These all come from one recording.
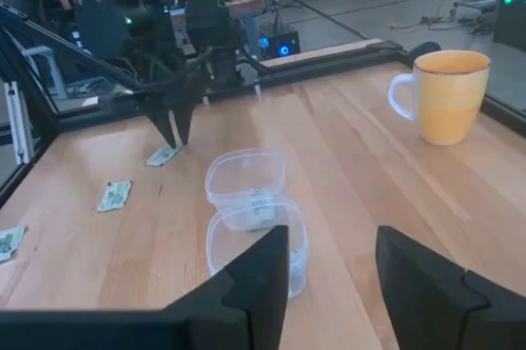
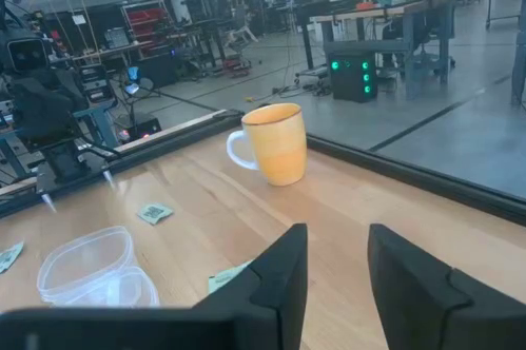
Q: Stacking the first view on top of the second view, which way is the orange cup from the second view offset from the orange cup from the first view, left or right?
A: Left
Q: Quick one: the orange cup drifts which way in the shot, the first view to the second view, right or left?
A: Left
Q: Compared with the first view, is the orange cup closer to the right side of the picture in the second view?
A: No
